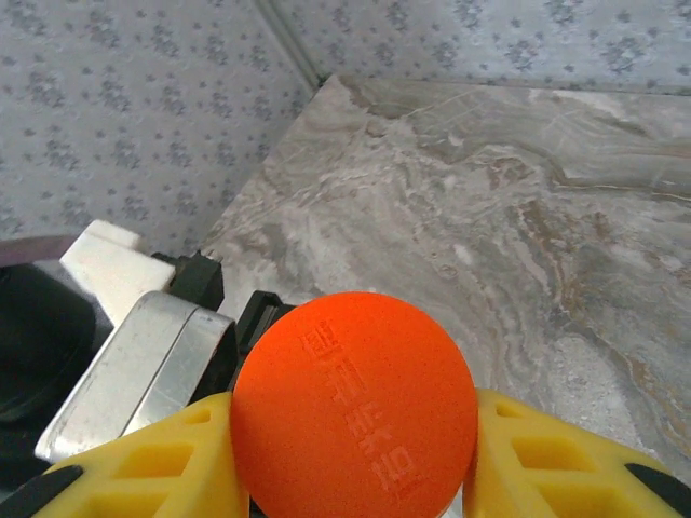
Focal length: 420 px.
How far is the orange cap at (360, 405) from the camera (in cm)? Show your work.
Actual size ≈ 4.6 cm
Edge pixels: (232, 405), (476, 405)
Size in pixels = 476 - 232 = 244 px
Depth = focal length × actual size / size in pixels = 420 × 4.6 / 244 = 7.9 cm
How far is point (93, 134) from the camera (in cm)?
61.8
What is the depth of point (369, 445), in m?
0.08
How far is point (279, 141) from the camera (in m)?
0.77
